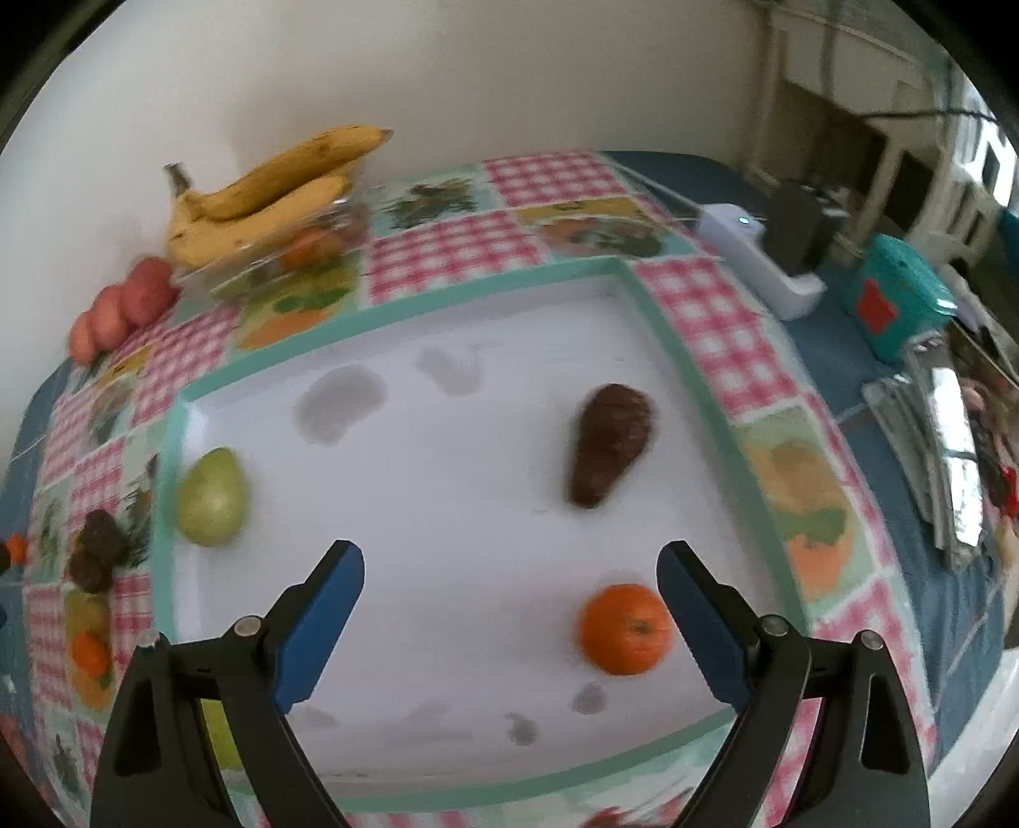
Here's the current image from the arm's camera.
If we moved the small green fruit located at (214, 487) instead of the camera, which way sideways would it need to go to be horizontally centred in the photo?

right

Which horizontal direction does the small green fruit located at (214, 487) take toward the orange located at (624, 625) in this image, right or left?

right

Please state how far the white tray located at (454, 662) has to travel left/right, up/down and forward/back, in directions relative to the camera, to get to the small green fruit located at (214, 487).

left 0.121 m, up 0.069 m and forward 0.009 m

